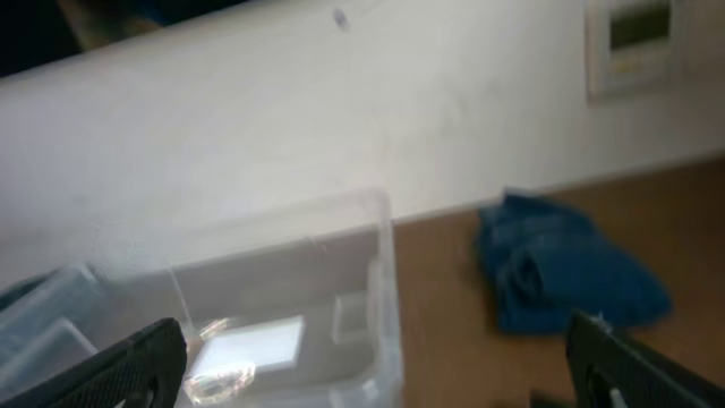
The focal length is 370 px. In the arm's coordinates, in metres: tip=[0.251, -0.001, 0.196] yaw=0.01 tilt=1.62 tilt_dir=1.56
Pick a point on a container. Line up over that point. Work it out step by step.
Container: pixel (273, 282)
Where the gripper would land: below the image
Offset right in the image ≈ -0.161 m
Offset up in the image ≈ 0.336 m
Image right, in the arm's axes = (cos(yaw), sin(yaw)) = (cos(0.01), sin(0.01)) = (1.000, 0.010)
Image up, in the arm's axes = (-sin(yaw), cos(yaw)) = (-0.010, 1.000)
Move = offset right * image right + offset up * image up = -0.161 * (1.000, 0.010) + 0.336 * (-0.010, 1.000) = (-0.164, 0.334) m
Goal = tip + move = (0.251, -0.001) + (-0.164, 0.334) = (0.087, 0.333) m
Distance to move = sqrt((-0.164)^2 + 0.334^2) = 0.372 m
Lined up already (within 0.02 m)? 0.372 >= 0.02, so no
